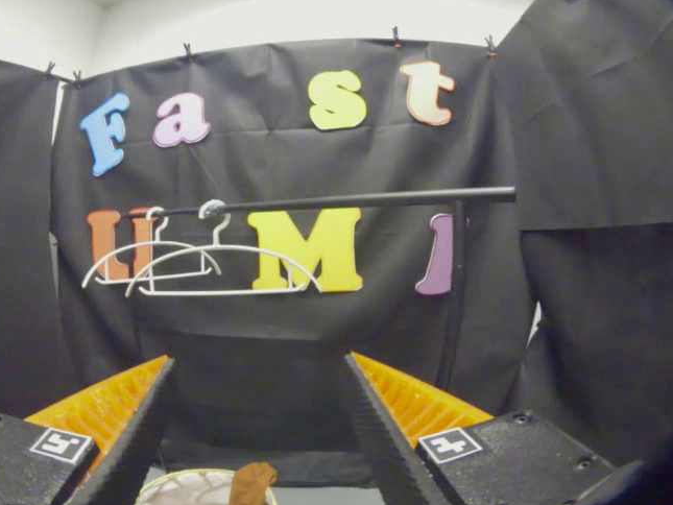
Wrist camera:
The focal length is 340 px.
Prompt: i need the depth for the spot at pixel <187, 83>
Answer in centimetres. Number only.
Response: 100.2

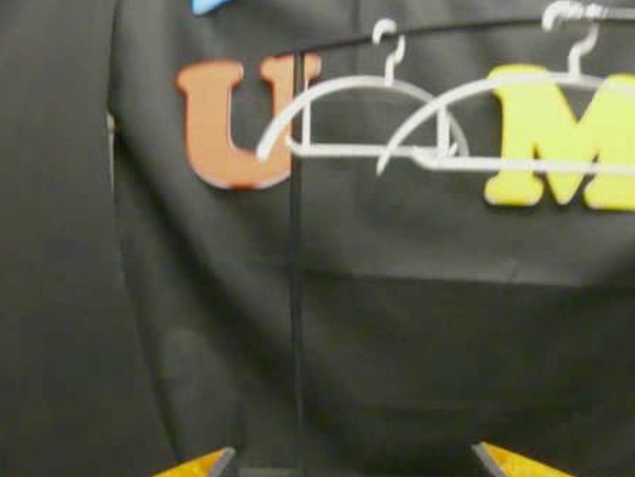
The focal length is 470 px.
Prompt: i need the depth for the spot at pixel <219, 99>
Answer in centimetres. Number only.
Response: 86.9

